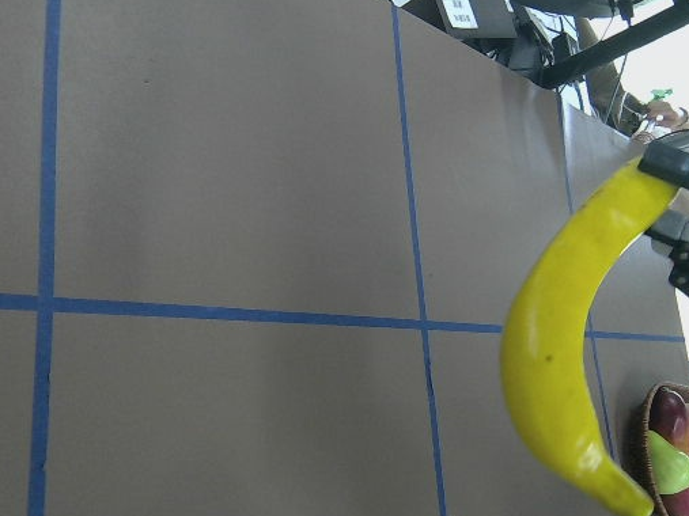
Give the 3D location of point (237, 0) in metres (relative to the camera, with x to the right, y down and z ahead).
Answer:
(-0.101, -0.243, 0.593)

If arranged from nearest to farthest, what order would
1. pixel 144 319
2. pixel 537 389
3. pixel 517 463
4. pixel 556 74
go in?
pixel 537 389
pixel 144 319
pixel 517 463
pixel 556 74

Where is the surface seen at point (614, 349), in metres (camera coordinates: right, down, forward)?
(0.427, 0.145, 1.002)

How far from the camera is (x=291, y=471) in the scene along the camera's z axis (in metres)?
0.520

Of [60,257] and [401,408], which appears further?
[401,408]

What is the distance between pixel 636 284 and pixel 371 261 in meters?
0.683

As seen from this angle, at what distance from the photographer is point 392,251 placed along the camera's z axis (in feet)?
2.203

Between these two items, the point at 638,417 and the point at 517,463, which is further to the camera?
the point at 638,417

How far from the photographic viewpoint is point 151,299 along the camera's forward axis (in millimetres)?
466

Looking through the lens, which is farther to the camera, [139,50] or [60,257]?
[139,50]

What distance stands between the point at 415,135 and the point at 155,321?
410mm

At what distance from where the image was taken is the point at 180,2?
0.546 metres

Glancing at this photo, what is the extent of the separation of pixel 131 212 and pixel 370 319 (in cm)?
26.0

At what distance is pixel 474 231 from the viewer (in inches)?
31.21

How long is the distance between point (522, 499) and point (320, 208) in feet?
1.390

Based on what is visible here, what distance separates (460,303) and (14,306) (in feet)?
1.583

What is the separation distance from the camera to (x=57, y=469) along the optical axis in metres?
0.396

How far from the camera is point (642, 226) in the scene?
355 millimetres

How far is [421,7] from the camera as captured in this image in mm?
941

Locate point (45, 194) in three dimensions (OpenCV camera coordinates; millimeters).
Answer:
(-204, -43, 428)

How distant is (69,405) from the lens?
1.345ft

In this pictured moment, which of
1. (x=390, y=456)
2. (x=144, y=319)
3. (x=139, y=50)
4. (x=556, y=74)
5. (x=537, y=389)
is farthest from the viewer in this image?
(x=556, y=74)

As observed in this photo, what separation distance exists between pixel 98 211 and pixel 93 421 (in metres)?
0.147
